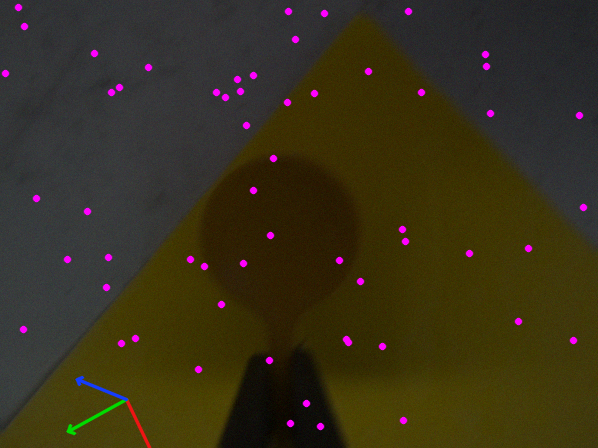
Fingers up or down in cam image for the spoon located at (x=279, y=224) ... up
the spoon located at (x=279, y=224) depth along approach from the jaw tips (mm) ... 7
